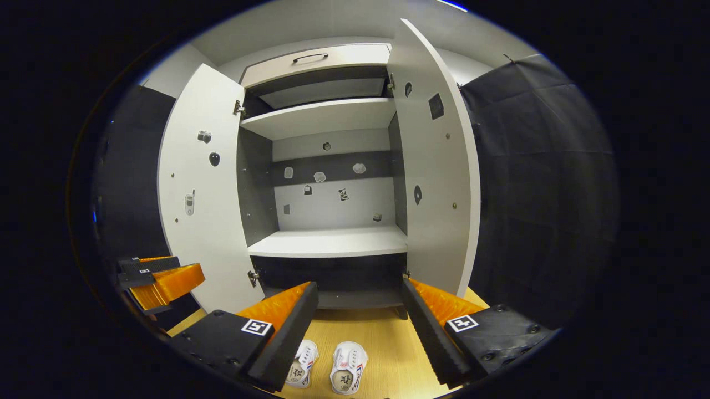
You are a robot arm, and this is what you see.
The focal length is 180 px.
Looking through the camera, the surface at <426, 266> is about 29.5 cm away.
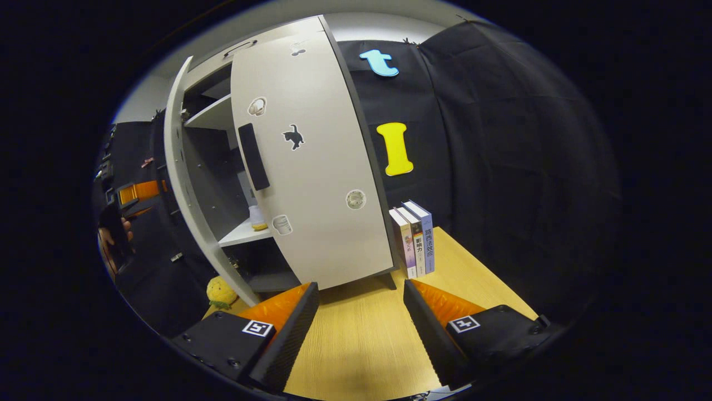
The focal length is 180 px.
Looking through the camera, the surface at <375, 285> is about 54.9 cm away.
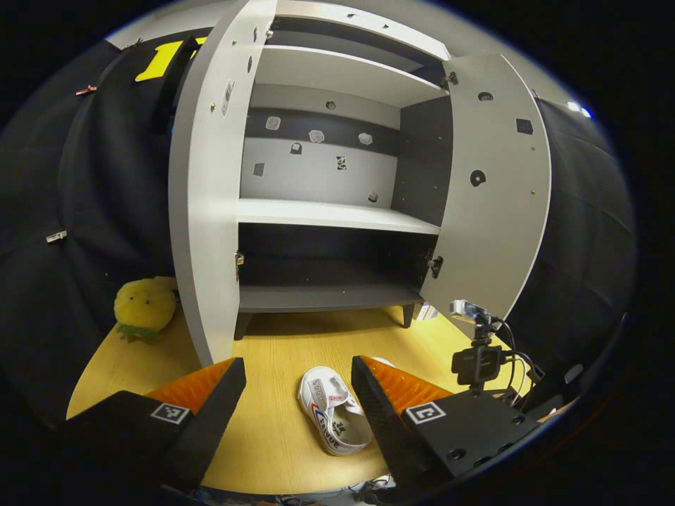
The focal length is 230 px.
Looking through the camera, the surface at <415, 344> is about 50.7 cm away.
